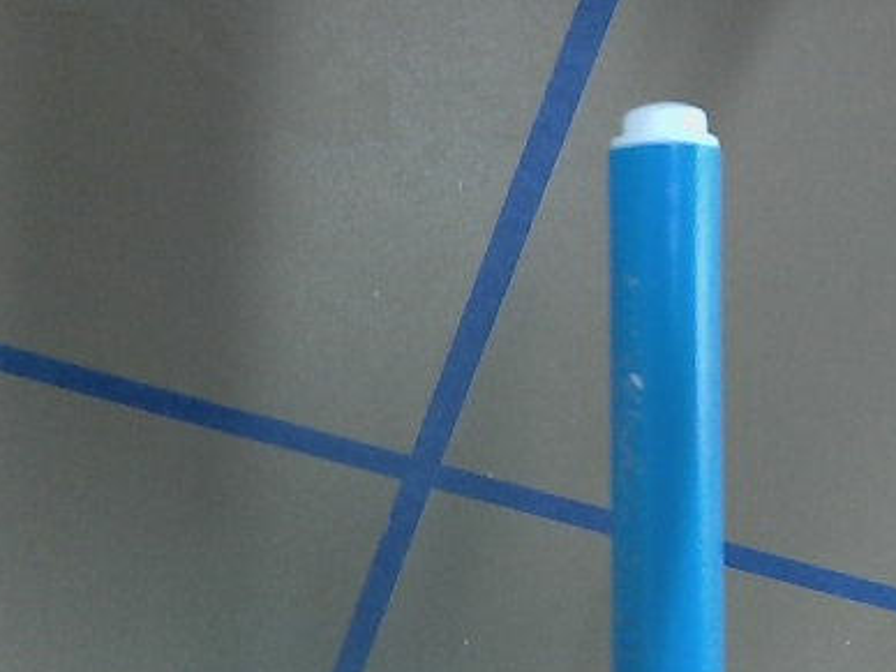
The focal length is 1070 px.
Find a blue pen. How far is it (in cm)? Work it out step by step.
Pixel: (668, 155)
Edge pixels: (612, 439), (720, 438)
Size in the image = √((720 - 612)² + (439 - 438)²) = 108 px
Physical size ≈ 1.3 cm
Distance from the camera = focal length · physical size / size in the image = 1070 · 1.3 / 108 = 12.9 cm
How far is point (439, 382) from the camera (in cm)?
33.7
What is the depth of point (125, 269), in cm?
31.9
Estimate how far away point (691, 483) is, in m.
0.123
